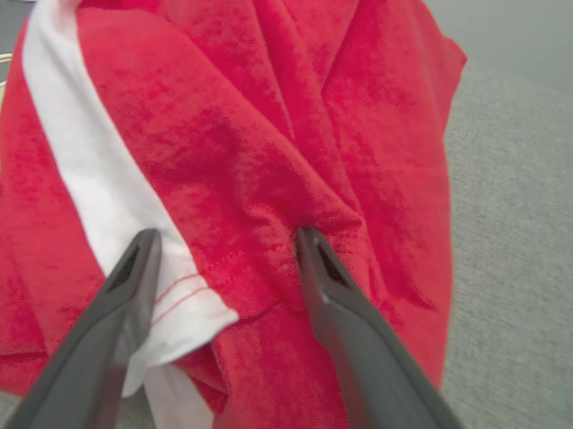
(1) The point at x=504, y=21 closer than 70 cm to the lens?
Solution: yes
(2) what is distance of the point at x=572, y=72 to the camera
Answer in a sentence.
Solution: It's about 56.6 cm away.
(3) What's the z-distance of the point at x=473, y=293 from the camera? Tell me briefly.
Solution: About 16.3 cm.
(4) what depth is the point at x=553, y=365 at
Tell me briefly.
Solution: 15.1 cm from the camera.
